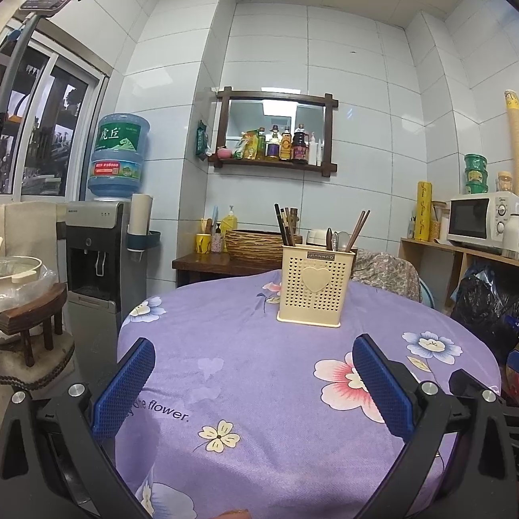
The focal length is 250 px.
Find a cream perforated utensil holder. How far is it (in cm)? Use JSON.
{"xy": [316, 274], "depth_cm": 46.0}
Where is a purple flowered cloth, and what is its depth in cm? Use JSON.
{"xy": [254, 411], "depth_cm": 23.3}
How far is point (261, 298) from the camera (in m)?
0.609
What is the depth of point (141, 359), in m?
0.094
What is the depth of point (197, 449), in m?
0.174
